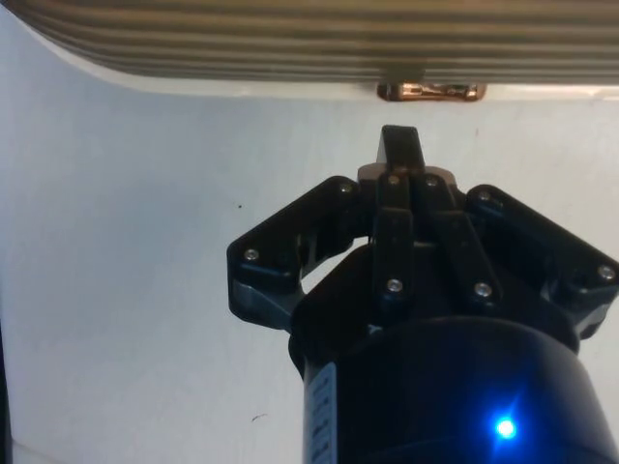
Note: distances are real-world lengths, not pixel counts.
straight-line distance point <292, 404> to point <272, 173> = 23 centimetres
estimated depth of point <265, 146> = 41 centimetres
depth at point <96, 416> = 54 centimetres
which farther point <272, 173> or point <232, 393> = point <232, 393>
distance point <114, 314> to point <265, 146> = 19 centimetres
